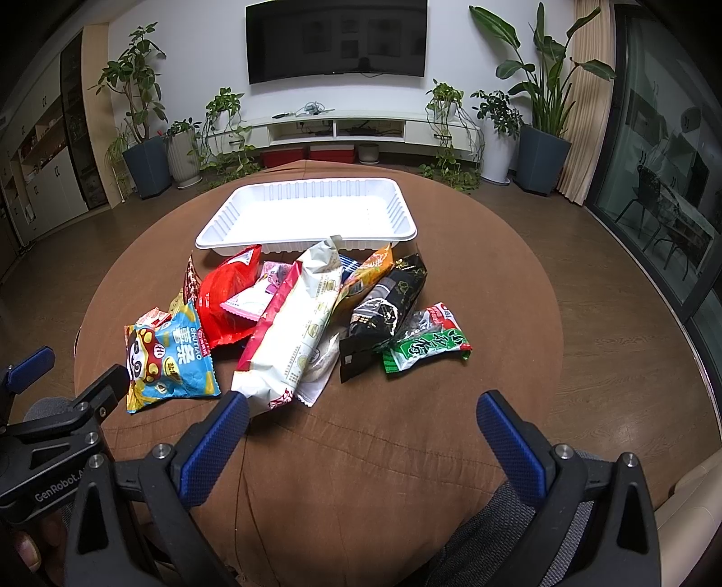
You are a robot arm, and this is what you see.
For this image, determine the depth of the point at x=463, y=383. 183 millimeters
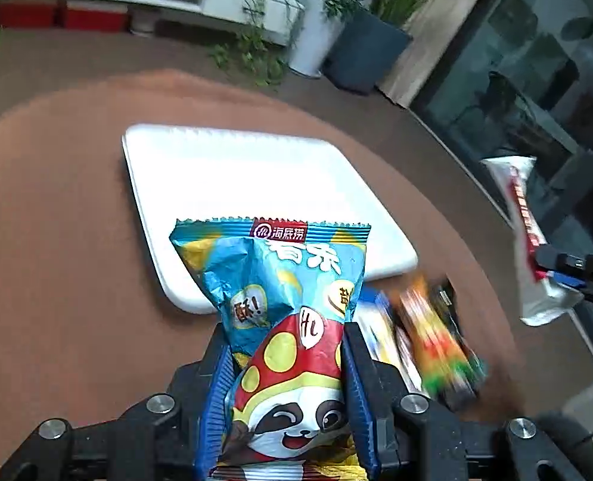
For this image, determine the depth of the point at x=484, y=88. 2501 millimeters
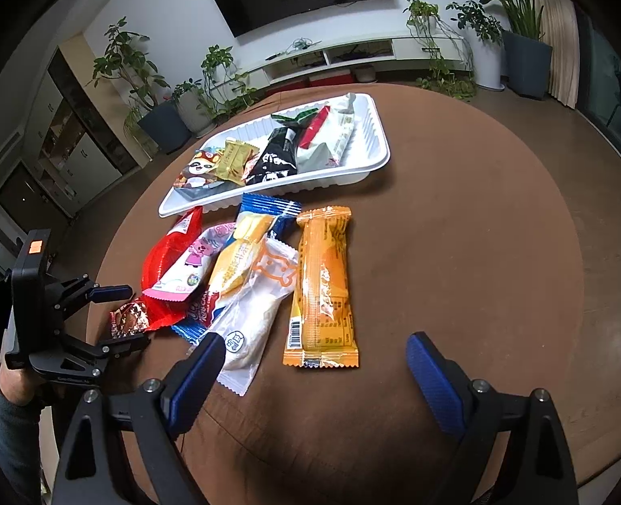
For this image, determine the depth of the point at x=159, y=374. 180 millimeters
